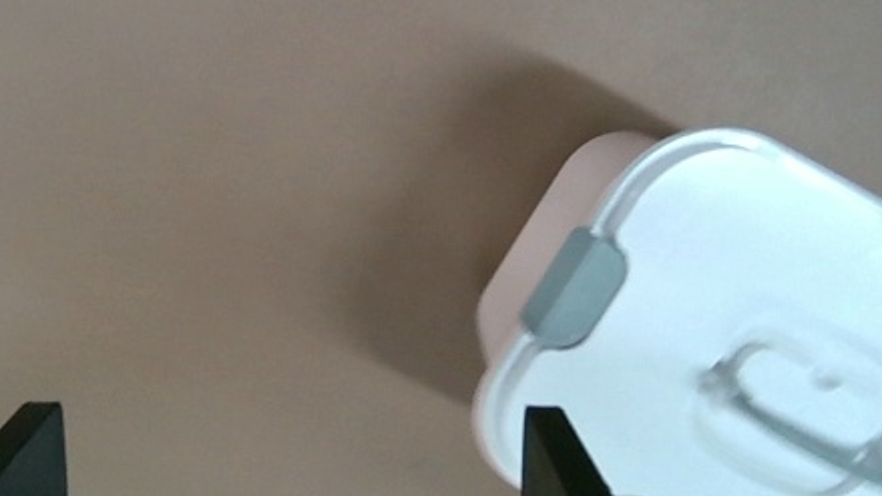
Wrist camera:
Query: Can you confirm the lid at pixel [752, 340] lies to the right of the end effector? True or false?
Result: True.
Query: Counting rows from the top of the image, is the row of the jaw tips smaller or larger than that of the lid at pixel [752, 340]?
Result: Larger.
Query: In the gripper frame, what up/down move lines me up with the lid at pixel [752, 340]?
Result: Down: 2.5 inches.
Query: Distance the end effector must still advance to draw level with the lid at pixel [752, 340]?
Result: 10.2 inches.
